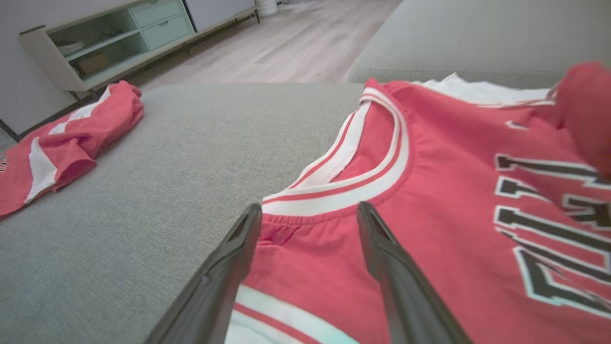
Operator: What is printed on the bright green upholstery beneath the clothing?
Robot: The upholstery beneath the clothing is grey rather than bright green, and it has no visible print.
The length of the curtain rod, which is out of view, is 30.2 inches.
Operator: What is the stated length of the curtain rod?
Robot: The stated length of the curtain rod is 30.2 inches.
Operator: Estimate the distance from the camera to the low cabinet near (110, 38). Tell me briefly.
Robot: Roughly 1505 millimetres from the viewpoint.
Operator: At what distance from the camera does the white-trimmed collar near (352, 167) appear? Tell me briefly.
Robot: Maybe 177 millimetres.
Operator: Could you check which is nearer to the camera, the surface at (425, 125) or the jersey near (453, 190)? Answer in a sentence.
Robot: Pretty sure it's the jersey near (453, 190).
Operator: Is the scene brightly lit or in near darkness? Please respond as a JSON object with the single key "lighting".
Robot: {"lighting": "brightly lit"}
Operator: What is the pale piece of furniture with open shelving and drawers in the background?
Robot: It is a low cabinet.
